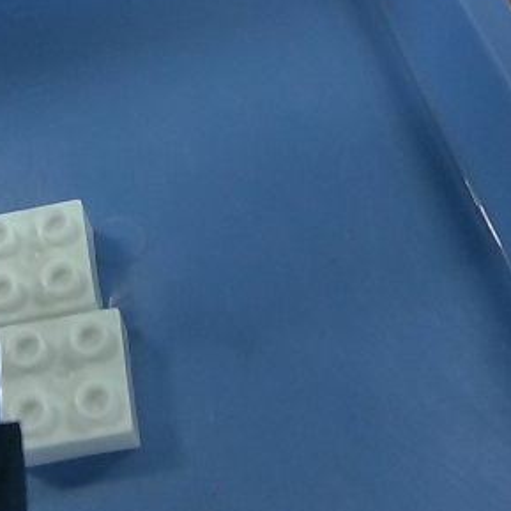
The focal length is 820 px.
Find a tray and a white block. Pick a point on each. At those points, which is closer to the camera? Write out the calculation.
Tray: at (243, 39), depth ≈ 28.5 cm
White block: at (61, 366), depth ≈ 20.7 cm
Comparison: 20.7 < 28.5
Closer: white block
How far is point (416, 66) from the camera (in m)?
0.27
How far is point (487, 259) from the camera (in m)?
0.24
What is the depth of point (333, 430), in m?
0.21
